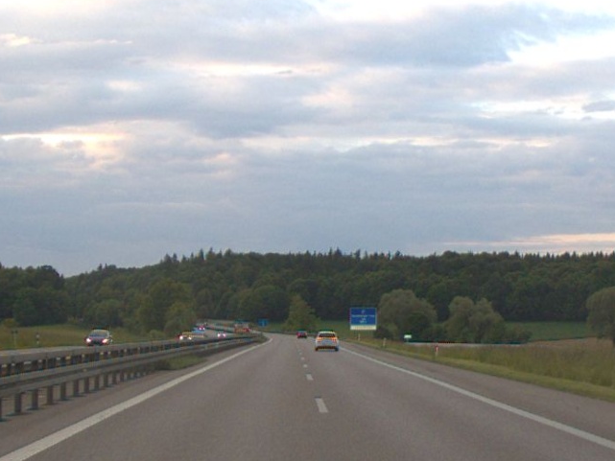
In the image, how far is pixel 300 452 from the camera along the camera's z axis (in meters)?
18.8

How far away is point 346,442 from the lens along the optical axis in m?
20.6

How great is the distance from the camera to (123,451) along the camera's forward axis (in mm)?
18614

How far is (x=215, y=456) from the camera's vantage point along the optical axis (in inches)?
710

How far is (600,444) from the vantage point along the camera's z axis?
20.6 metres

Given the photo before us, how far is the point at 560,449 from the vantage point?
1957 centimetres
